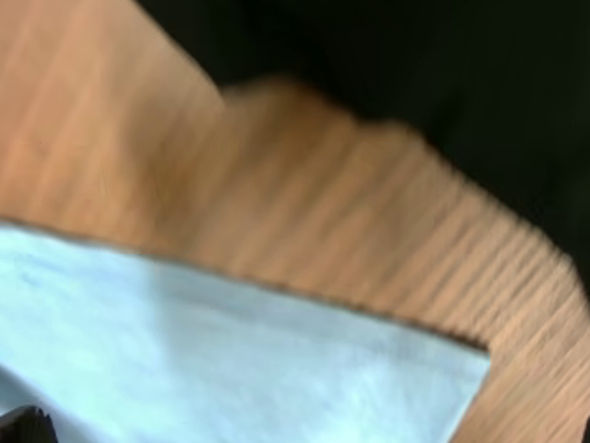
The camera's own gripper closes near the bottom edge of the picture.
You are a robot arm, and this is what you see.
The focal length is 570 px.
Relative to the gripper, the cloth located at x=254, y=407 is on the left.
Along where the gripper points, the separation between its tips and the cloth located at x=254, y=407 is 3.1 in.
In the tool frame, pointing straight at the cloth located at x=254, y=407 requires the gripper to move down.
